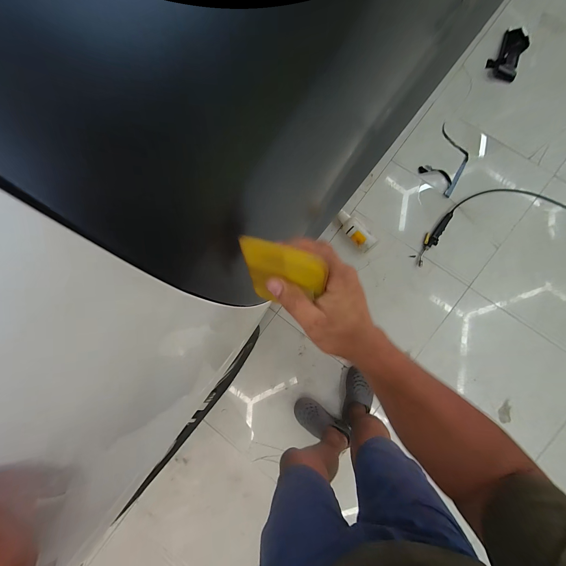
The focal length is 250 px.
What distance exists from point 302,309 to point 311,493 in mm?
567

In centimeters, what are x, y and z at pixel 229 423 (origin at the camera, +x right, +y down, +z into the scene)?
(-24.6, 64.9, 115.3)

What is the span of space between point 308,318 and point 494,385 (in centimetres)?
124.4

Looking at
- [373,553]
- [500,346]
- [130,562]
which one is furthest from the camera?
[130,562]

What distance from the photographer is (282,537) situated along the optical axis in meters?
0.515

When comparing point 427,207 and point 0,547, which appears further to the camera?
point 427,207

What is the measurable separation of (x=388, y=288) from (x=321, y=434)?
0.671 m

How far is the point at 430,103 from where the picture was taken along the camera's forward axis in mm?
1133

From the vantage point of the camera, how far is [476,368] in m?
1.064

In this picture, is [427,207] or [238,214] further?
[427,207]

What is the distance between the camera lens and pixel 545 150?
3.526 feet

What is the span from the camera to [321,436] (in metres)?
1.001

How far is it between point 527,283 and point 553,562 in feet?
4.071

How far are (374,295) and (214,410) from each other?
90.1 cm

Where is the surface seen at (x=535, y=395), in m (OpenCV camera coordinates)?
(1.032, 0.458, 1.021)

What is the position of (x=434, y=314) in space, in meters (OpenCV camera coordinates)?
(0.653, 0.135, 1.075)

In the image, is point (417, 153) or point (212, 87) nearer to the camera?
point (212, 87)

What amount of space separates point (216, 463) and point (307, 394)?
55.9 cm

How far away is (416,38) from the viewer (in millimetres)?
460

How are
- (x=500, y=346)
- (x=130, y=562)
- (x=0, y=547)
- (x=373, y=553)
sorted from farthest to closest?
(x=130, y=562)
(x=500, y=346)
(x=373, y=553)
(x=0, y=547)

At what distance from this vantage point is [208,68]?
0.442 metres

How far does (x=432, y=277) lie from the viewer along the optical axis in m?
1.065

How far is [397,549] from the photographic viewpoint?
390 mm
